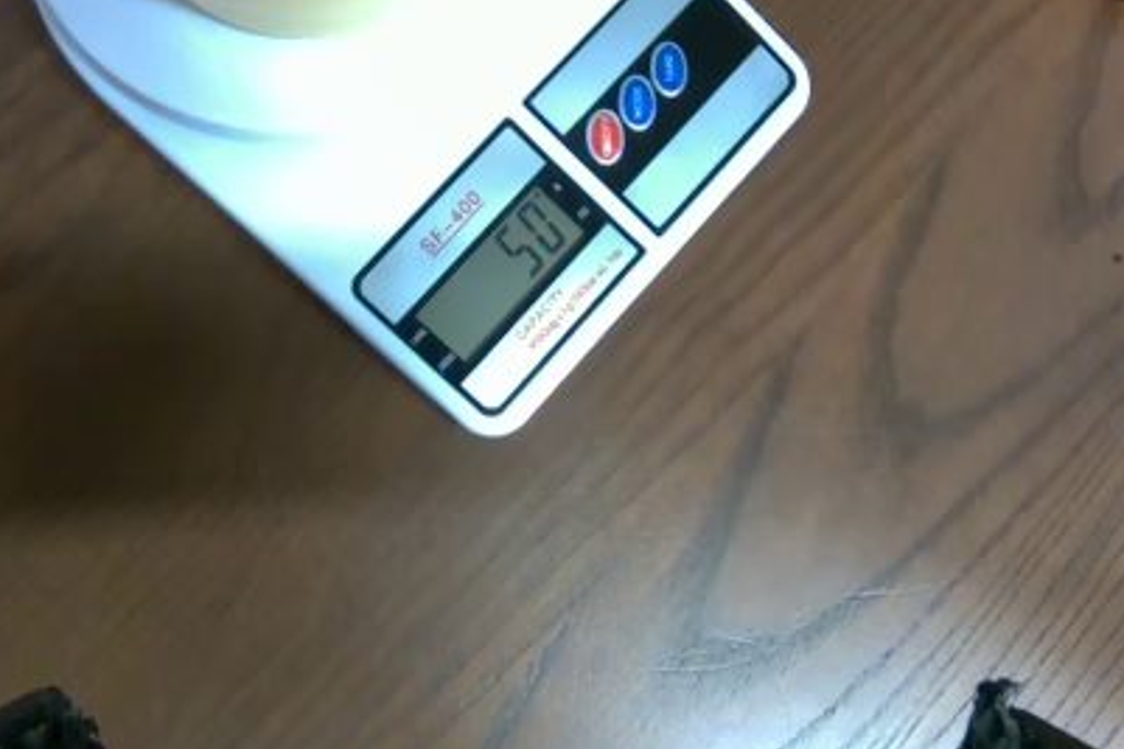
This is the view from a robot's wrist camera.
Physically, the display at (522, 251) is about five centimetres in length.
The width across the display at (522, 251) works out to two centimetres.
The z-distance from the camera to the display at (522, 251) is twenty-six centimetres.
